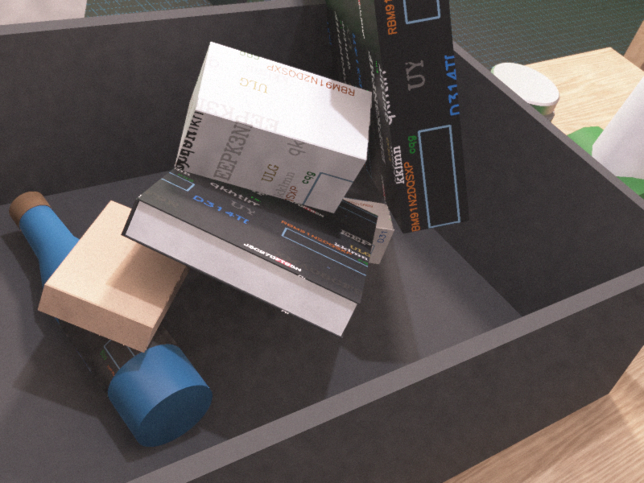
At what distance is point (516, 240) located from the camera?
915mm

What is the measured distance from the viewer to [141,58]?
82.3cm

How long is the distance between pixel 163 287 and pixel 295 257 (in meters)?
0.097

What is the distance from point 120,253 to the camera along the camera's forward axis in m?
0.712

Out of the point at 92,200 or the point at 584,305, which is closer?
the point at 584,305

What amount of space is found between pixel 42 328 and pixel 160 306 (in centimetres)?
12.6

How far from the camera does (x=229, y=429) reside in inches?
28.78

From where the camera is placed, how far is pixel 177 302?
2.667 ft

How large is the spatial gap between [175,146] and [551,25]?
3192mm

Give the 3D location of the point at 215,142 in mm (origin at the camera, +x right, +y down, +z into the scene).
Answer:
(-76, -70, 712)

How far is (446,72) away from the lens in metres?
0.695

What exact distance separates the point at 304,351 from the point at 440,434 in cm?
17.2

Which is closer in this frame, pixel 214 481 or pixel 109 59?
pixel 214 481

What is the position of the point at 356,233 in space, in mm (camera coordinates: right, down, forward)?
(27, -7, 793)

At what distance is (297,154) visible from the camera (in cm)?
71.4

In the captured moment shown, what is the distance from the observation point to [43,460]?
66.6 centimetres

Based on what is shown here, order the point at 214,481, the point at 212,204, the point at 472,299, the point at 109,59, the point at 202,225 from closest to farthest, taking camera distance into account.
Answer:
1. the point at 214,481
2. the point at 202,225
3. the point at 212,204
4. the point at 109,59
5. the point at 472,299

